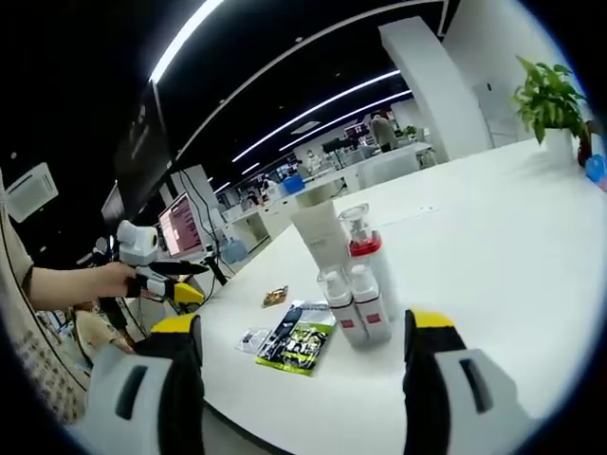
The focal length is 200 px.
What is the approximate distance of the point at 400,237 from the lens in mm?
441

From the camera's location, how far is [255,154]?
5.22 meters

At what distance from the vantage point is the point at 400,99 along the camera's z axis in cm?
442.5

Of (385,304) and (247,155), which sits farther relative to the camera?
(247,155)

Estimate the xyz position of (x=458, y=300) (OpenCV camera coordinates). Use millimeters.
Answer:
(216, 103, 197)

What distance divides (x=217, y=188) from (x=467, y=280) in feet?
18.57

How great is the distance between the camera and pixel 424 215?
1.551 feet

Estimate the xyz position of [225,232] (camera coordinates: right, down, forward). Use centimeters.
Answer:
(-153.8, 12.5, 379.9)

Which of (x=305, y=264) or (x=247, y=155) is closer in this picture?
(x=305, y=264)

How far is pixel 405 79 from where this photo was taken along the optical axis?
6.628 feet

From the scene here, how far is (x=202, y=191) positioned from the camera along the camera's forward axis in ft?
14.79

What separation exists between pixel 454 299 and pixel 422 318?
200mm

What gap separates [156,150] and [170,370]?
630mm

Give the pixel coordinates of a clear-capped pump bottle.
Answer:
(366, 247)

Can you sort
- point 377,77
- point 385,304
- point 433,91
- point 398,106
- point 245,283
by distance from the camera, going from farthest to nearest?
point 398,106
point 377,77
point 433,91
point 245,283
point 385,304

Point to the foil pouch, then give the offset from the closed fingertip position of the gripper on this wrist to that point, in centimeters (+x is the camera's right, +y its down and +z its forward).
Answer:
[300, 347], offset (-1.4, 13.2, 14.0)

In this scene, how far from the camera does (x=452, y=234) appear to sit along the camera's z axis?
0.33 metres

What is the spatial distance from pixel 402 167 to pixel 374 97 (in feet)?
16.36

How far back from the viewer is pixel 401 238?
0.43m

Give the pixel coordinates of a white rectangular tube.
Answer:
[321,241]
